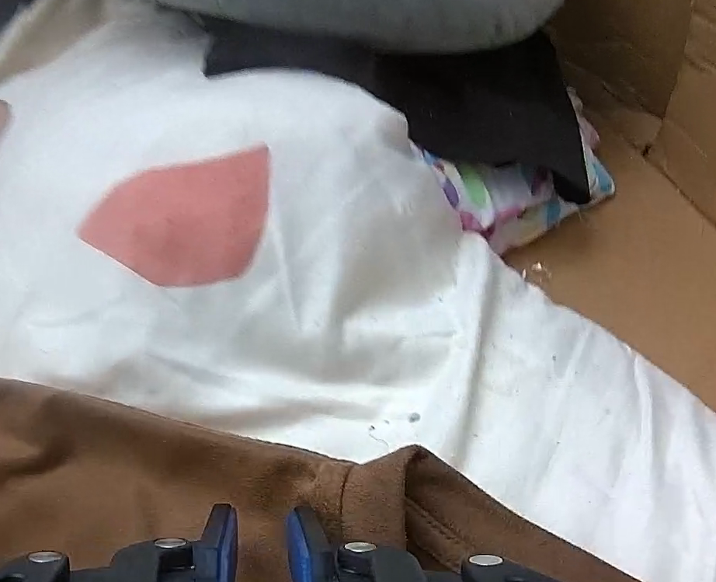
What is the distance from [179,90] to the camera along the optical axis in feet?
0.764

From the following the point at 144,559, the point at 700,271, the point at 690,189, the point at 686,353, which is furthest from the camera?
the point at 690,189

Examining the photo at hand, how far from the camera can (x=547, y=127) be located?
10.56 inches

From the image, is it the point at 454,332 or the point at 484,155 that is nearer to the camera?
the point at 454,332

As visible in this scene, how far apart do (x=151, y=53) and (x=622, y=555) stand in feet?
0.980

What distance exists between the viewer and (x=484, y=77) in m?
0.263

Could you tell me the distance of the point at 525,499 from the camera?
0.174 m

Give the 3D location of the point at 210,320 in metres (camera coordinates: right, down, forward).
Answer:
(-0.052, 0.010, 0.200)

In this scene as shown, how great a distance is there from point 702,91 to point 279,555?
1.049 feet

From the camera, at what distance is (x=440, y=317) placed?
21.3cm

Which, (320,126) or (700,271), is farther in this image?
(700,271)

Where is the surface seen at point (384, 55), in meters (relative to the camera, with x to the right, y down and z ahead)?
(0.015, -0.106, 0.245)

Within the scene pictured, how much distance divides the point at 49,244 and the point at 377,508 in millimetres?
166

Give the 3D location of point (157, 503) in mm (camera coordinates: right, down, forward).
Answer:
(-64, 67, 167)

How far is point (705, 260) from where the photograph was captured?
283 mm

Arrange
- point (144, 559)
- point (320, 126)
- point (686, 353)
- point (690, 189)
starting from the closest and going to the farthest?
point (144, 559)
point (320, 126)
point (686, 353)
point (690, 189)

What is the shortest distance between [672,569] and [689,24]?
0.275 m

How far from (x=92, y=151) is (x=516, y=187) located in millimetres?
191

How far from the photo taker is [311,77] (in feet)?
0.762

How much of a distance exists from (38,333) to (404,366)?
0.461ft

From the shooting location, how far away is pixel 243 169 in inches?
8.24

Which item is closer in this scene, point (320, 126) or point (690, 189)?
point (320, 126)

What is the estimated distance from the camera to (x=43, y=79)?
0.267 m
